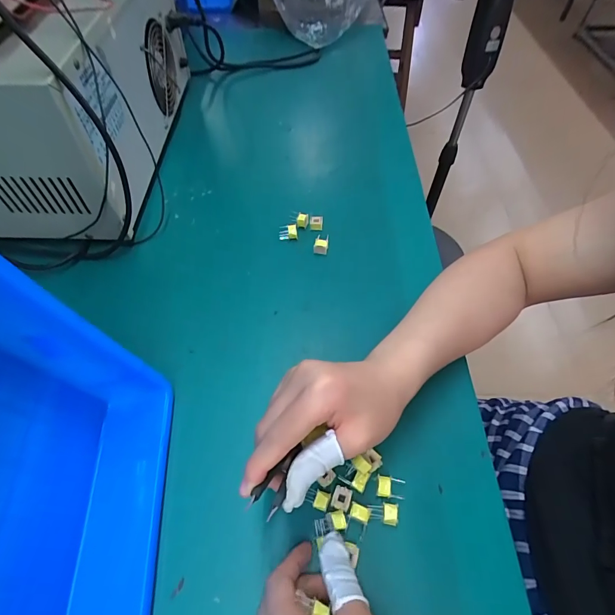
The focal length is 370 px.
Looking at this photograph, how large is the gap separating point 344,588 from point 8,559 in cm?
21.0

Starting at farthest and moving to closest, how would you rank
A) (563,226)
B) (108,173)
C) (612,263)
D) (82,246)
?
(82,246) → (108,173) → (563,226) → (612,263)

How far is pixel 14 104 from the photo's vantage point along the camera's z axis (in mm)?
329

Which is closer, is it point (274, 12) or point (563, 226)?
point (563, 226)

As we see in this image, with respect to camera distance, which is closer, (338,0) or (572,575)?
(572,575)

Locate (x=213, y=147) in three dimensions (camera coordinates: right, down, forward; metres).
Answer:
(-0.173, -0.292, 0.679)

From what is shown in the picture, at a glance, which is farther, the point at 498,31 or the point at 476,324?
the point at 498,31

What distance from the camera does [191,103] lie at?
0.718m

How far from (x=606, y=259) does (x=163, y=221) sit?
1.594ft

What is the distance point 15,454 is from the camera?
237 mm

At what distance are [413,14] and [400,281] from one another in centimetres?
84.9

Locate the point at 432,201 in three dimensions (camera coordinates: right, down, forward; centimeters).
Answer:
(36.9, -31.1, 110.7)

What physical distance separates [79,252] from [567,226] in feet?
1.757

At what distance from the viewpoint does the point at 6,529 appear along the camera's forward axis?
8.62 inches

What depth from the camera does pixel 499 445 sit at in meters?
0.434

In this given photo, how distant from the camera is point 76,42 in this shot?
0.360m

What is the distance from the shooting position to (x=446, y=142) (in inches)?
40.67

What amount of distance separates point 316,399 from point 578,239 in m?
0.268

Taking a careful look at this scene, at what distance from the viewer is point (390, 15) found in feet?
5.286

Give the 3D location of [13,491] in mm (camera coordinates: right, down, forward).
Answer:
(-193, 121, 229)

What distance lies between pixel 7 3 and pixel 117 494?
459 mm

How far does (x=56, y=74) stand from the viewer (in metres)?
0.323

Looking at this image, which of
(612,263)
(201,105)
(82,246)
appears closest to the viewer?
(612,263)
